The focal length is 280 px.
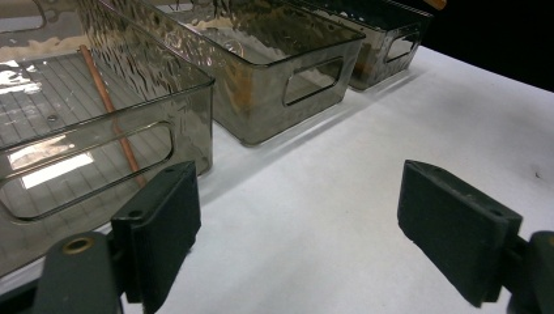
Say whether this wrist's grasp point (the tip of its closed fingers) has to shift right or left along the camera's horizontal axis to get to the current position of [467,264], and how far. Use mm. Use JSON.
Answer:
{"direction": "right", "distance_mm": 40}

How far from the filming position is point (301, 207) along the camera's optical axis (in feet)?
0.683

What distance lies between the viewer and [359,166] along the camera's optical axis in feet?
0.823

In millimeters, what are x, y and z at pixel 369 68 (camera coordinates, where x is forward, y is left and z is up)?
(339, -110, 106)

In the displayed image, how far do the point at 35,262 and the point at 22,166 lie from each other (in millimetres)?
64

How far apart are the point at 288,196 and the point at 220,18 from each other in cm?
34.2

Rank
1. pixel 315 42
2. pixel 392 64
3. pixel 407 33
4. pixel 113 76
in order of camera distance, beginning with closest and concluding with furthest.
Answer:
1. pixel 113 76
2. pixel 315 42
3. pixel 407 33
4. pixel 392 64

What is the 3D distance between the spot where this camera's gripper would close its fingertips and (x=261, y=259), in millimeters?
84

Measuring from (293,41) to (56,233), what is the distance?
30.7cm

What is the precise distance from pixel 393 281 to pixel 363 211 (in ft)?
0.177

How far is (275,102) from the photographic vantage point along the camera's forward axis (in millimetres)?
235

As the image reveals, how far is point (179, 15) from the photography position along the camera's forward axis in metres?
0.406

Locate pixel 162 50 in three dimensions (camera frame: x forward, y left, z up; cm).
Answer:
(20.9, 8.5, 7.9)

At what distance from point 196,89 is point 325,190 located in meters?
0.123

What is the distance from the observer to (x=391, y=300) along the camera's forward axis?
16.5cm

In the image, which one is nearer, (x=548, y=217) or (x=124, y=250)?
(x=124, y=250)

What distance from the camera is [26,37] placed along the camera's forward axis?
299 millimetres

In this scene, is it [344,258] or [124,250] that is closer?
[124,250]

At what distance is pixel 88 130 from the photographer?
0.434ft

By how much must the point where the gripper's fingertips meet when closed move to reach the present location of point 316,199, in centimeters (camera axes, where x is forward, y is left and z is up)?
(10.3, -2.1, -2.5)

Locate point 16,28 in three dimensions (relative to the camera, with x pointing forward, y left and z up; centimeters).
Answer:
(29.0, 26.8, 13.3)

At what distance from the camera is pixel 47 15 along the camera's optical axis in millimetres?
300

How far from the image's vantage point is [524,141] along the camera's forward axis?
0.323 meters

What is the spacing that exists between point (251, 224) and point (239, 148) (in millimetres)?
78

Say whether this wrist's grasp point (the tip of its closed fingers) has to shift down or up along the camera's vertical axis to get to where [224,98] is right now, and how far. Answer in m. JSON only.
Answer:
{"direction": "up", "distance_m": 0.057}

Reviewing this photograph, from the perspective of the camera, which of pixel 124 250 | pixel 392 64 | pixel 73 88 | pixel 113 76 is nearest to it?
pixel 124 250

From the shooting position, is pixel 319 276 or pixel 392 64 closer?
pixel 319 276
